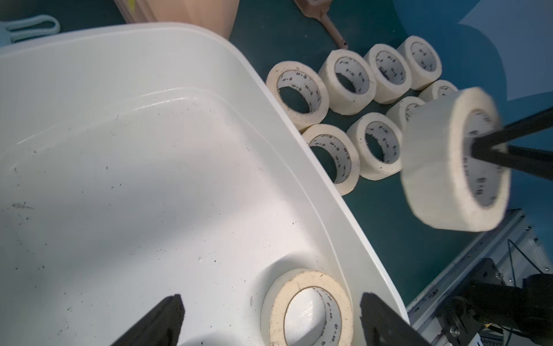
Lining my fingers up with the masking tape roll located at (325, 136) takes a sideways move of 0.085 m to the right.
